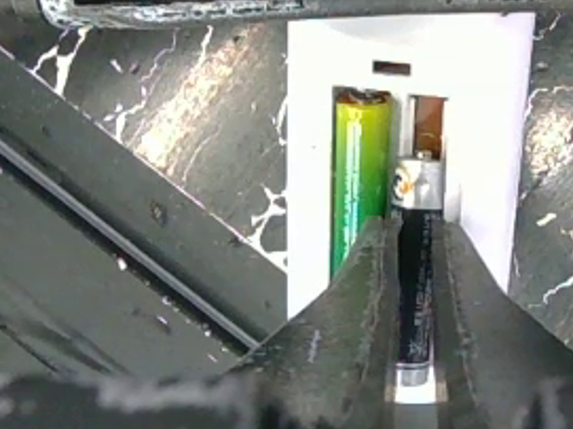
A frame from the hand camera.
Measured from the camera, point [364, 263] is 12.0cm away.
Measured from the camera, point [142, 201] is 39.3cm away.
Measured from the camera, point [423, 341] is 15.6cm away.
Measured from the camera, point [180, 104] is 37.7cm away.
